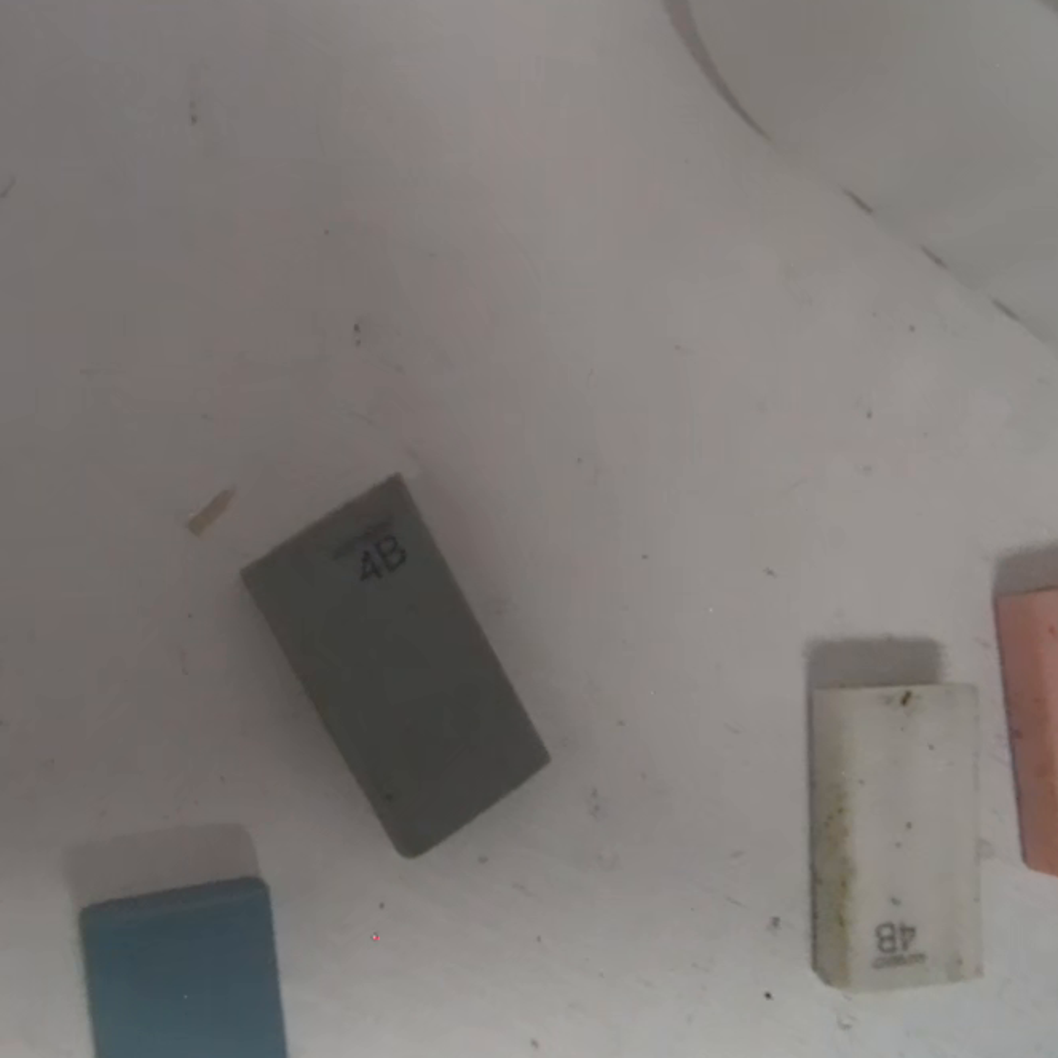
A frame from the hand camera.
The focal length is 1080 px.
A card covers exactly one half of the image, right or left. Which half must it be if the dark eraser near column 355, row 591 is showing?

Right.

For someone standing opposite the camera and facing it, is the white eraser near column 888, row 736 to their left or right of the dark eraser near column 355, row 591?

Left.

